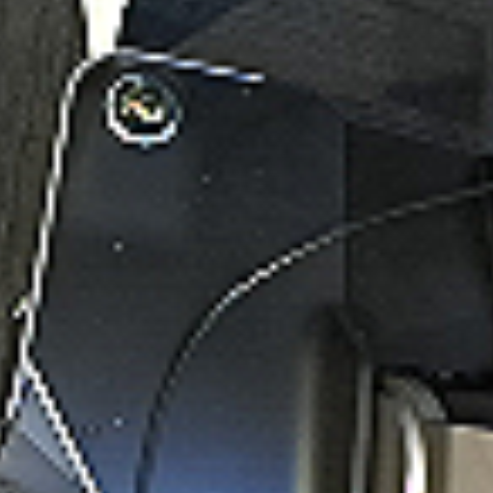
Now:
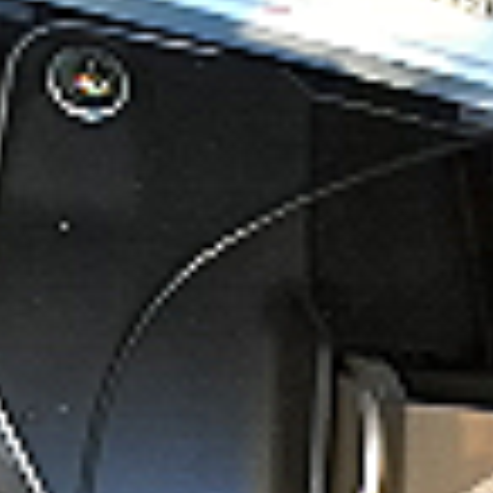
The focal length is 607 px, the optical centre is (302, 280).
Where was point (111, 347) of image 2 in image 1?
[166, 363]
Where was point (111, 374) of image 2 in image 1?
[165, 389]
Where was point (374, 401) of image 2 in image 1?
[414, 422]
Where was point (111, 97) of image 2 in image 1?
[163, 124]
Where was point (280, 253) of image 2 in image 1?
[320, 274]
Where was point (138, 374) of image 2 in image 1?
[189, 391]
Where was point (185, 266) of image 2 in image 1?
[233, 288]
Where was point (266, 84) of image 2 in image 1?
[307, 111]
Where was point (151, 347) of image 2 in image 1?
[203, 364]
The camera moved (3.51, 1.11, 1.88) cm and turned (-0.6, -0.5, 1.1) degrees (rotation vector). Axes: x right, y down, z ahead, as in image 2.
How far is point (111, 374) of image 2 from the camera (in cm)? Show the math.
Match in image 1: (165, 389)
Lens distortion: small
With the camera's turn undone = (165, 389) rotated by (0.6, 0.5, -1.1) degrees = (173, 385)
Shift in x = 173 - 111 = 62 px
Pixels from centre = 173 - 302 = -129 px
Depth = (focal length · move right - pixels from centre · move ahead) / shift = (607 · 3.51 - (-129) · 1.88) / 62 = (2130.57 - (-242.52)) / 62 = 2373.09 / 62 = 38.3 cm
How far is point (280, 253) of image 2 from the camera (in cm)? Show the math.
Match in image 1: (320, 274)
Lens distortion: small
With the camera's turn undone = (320, 274) rotated by (0.6, 0.5, -1.1) degrees = (325, 267)
Shift in x = 325 - 280 = 45 px
Pixels from centre = 325 - 302 = 23 px
Depth = (focal length · move right - pixels from centre · move ahead) / shift = (607 · 3.51 - 23 · 1.88) / 45 = (2130.57 - 43.24) / 45 = 2087.33 / 45 = 46.4 cm
